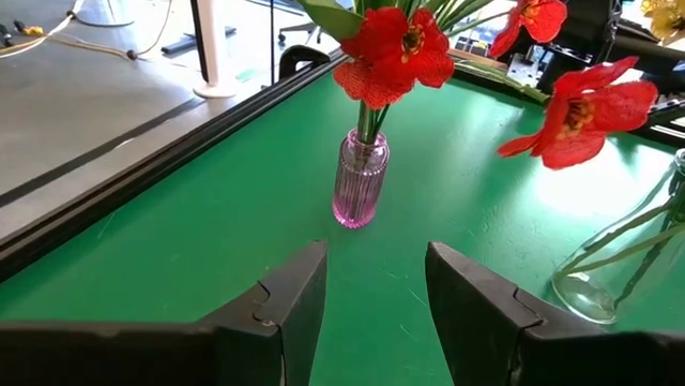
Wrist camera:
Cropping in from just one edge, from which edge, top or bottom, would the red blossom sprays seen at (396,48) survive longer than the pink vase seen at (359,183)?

bottom

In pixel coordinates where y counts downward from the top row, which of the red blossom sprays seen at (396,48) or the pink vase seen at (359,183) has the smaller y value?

the red blossom sprays

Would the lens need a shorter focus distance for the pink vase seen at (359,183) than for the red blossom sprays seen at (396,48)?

no

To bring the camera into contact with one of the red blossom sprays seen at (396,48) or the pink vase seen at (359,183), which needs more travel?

the pink vase

